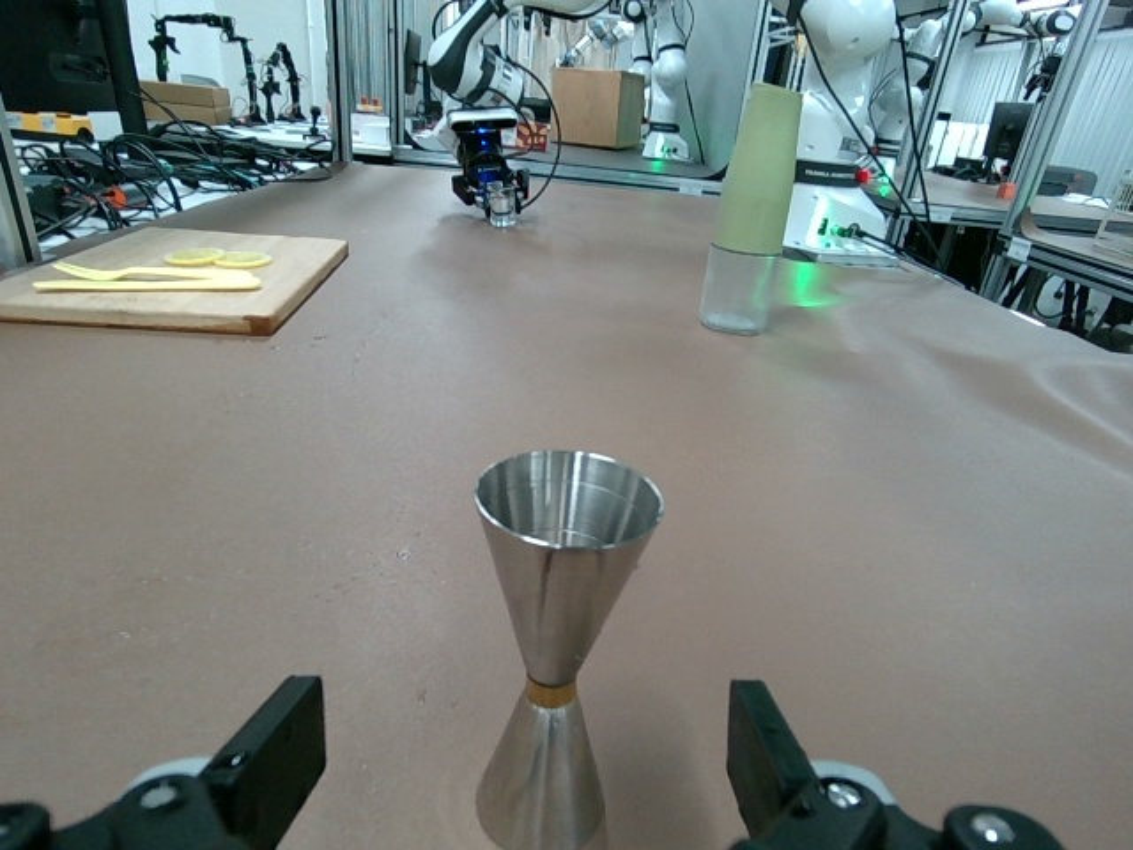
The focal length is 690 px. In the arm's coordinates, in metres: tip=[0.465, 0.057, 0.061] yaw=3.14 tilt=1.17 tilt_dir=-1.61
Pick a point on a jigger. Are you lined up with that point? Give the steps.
Jigger: at (572, 517)
Where the gripper would land, going straight down: (529, 692)
Offset right in the image ~ 0.009 m
Offset up in the image ~ 0.040 m
Image right, in the arm's axes = (cos(yaw), sin(yaw)) = (cos(3.14), sin(3.14)) = (-1.000, 0.002)
Image up, in the arm's axes = (-sin(yaw), cos(yaw)) = (-0.002, -1.000)
Move = offset right * image right + offset up * image up = 0.009 * (-1.000, 0.002) + 0.040 * (-0.002, -1.000) = (-0.009, -0.040) m
Target = tip + move = (0.465, 0.057) + (-0.009, -0.040) = (0.456, 0.017) m
Length of the move = sqrt((-0.009)**2 + (-0.040)**2) = 0.041 m
Lined up (within 0.02 m)? 0.041 >= 0.02, so no
